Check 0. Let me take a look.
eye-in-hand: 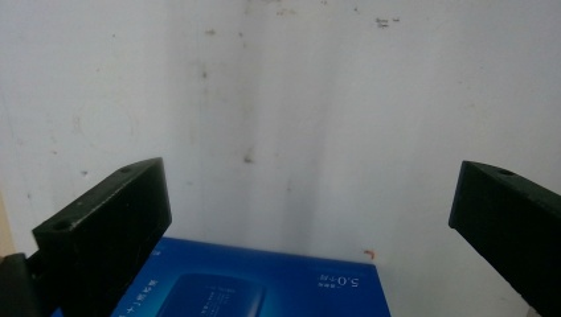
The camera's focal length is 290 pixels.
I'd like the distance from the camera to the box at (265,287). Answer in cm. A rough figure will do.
22
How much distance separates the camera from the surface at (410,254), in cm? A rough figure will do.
25
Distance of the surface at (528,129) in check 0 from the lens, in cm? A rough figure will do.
21
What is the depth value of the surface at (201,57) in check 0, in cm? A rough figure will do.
22
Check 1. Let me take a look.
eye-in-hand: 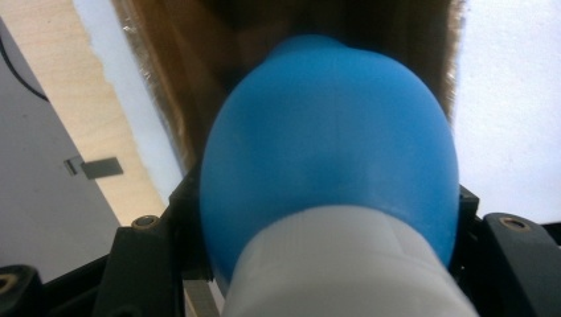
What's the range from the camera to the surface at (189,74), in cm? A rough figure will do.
12
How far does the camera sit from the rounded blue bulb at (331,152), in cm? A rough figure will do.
7
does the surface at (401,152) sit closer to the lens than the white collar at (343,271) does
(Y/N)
N.
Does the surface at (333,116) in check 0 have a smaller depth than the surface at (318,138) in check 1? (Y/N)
N.
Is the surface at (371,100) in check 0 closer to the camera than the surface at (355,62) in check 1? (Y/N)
N.
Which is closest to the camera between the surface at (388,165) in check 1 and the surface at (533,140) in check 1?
surface at (388,165) in check 1
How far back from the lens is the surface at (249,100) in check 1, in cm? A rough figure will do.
8
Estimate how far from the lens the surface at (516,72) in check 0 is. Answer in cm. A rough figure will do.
20
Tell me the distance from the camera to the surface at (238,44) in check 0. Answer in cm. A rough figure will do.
22
